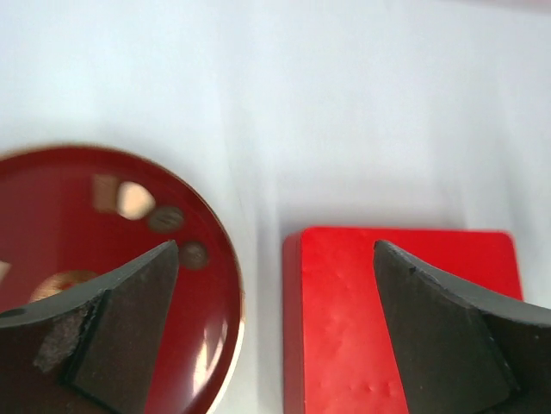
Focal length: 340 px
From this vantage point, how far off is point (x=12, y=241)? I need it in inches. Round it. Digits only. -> 12
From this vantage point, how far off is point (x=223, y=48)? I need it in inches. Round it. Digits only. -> 16
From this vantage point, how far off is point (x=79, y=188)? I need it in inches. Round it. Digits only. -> 13
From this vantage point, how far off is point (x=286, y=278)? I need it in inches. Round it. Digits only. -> 13
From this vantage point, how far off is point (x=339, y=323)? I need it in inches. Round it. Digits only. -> 12
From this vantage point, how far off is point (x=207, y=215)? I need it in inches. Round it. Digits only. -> 13
